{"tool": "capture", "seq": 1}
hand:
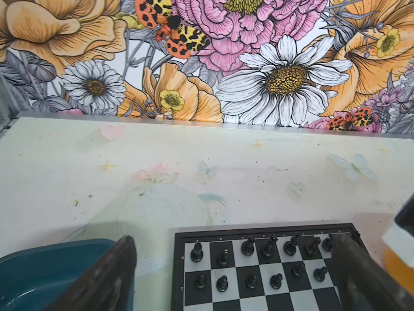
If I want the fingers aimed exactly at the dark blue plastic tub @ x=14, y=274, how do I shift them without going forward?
Left: 24.9 centimetres, down: 16.8 centimetres.
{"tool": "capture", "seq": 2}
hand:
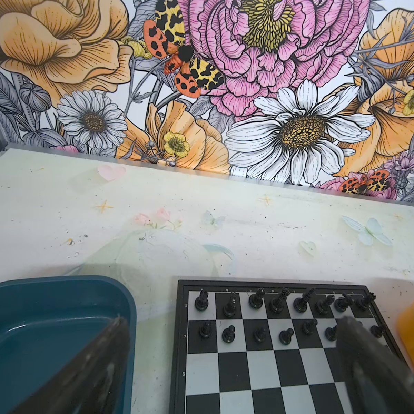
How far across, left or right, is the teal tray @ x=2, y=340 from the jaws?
Left: 24.4 centimetres.
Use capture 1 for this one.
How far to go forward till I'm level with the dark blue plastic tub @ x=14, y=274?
9.3 centimetres.
